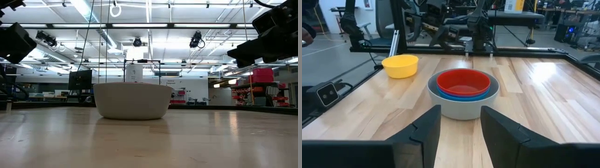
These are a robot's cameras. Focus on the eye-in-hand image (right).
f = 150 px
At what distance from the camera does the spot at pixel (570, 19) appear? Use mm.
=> approximately 3613 millimetres
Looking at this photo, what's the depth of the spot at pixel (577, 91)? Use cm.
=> approximately 40.9 centimetres
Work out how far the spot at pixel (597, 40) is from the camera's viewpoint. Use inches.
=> approximately 128.8 inches
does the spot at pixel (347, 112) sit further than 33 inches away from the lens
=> no
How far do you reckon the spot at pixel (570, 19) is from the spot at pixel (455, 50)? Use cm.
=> approximately 434.5 centimetres
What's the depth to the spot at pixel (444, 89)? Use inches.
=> approximately 11.5 inches
